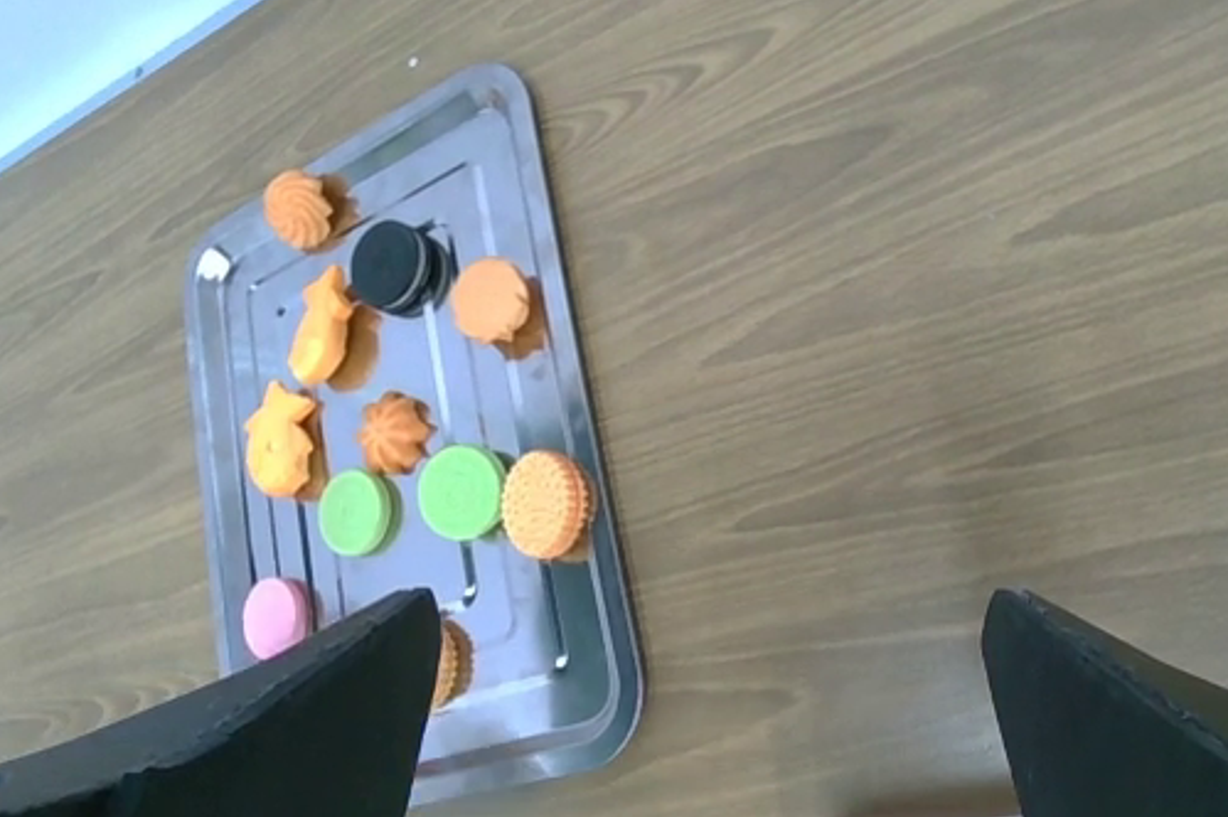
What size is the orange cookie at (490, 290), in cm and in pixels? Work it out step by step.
Actual span ≈ 4.0 cm
Edges: (490, 259), (490, 343)
Span in pixels = 343 - 259 = 84 px
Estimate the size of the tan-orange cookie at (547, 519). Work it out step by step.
Actual span ≈ 4.7 cm
Edges: (547, 451), (547, 559)
Span in pixels = 559 - 451 = 108 px
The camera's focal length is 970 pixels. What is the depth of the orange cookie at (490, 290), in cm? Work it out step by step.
Depth = focal length × actual span / span in pixels = 970 × 4.0 / 84 = 46.2 cm
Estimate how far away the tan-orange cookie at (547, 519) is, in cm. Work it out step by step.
Depth = focal length × actual span / span in pixels = 970 × 4.7 / 108 = 42.2 cm
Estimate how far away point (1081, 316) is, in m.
0.345
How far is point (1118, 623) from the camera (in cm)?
33.0
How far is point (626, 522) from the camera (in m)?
0.423
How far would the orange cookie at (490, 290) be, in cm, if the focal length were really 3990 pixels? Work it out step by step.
Depth = focal length × actual span / span in pixels = 3990 × 4.0 / 84 = 190.0 cm
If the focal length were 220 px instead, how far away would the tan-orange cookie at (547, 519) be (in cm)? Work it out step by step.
Depth = focal length × actual span / span in pixels = 220 × 4.7 / 108 = 9.6 cm
